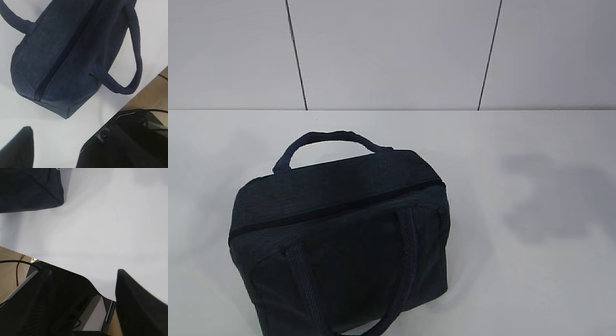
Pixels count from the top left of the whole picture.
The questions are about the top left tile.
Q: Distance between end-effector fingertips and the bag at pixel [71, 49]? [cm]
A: It's 18.6 cm.
